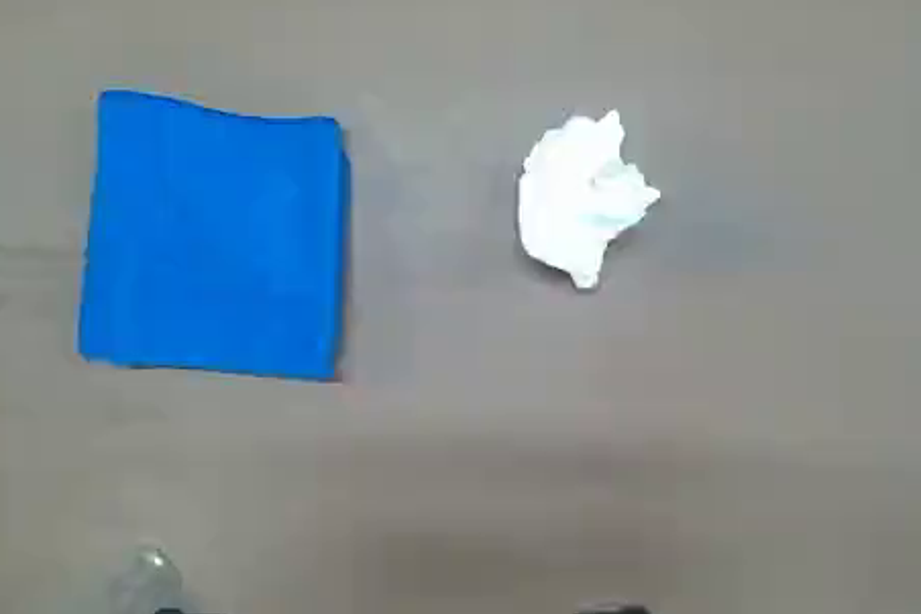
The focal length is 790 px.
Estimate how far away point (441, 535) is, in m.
0.60
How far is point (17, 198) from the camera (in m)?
0.58
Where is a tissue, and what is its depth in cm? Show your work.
Position in the image: (581, 196)
Edge pixels: (533, 258), (624, 133)
Apparent size = sqrt((624 - 533)**2 + (258 - 133)**2) = 155 px
Real size ~ 10.9 cm
Distance from the camera = focal length * real size / apparent size = 790 * 10.9 / 155 = 55.6 cm
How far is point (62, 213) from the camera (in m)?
0.58
